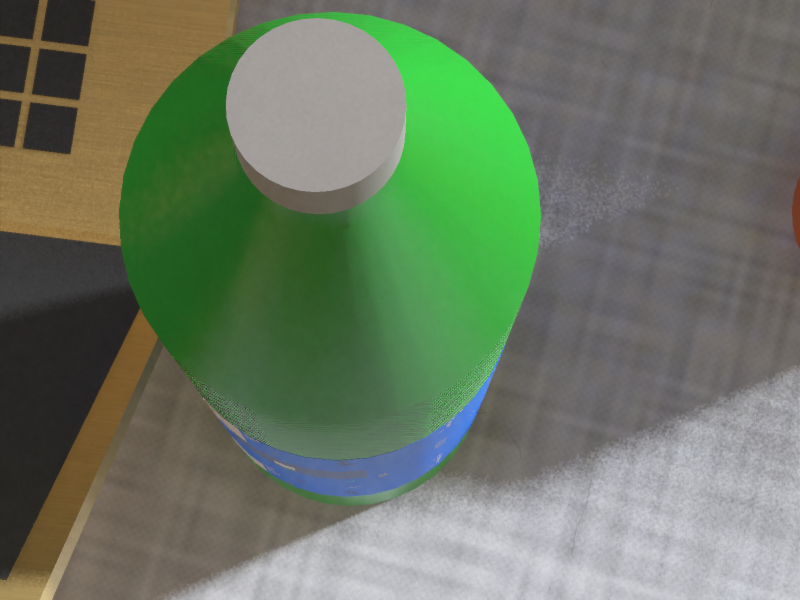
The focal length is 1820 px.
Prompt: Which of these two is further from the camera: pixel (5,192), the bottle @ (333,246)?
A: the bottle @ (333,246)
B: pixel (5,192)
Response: B

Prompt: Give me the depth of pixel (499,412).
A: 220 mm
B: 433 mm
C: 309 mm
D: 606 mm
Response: D

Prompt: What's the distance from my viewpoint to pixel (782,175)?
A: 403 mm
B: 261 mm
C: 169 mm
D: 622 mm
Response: D

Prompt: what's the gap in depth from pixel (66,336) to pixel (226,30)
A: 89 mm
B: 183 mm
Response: A

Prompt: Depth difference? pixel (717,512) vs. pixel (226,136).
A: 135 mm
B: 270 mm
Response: B

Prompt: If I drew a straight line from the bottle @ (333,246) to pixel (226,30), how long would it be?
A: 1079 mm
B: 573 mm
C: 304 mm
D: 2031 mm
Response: C

